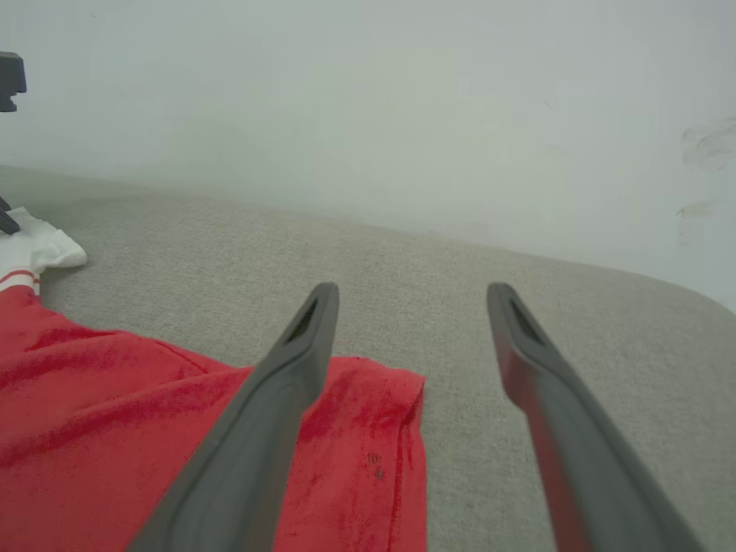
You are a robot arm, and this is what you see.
Operator: Estimate the real-world distance between point (319, 174) and point (363, 474). Reply in plain English.
Robot: It comes to 47 centimeters.
Operator: Find the distance between point (299, 165) and the camera. Reply in plain English.
Robot: I'd estimate 57 centimeters.
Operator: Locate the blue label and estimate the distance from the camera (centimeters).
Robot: This image doesn't seem to have a blue label in it.
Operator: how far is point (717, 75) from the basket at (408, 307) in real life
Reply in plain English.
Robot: I can't tell, because I don't see any basket.
